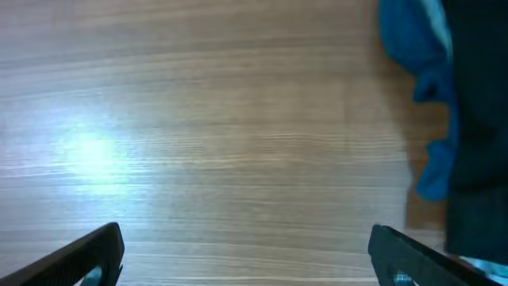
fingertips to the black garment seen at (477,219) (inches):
9
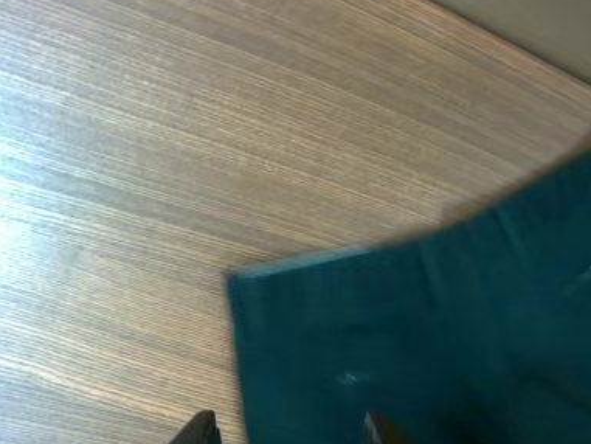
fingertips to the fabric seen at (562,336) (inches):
17
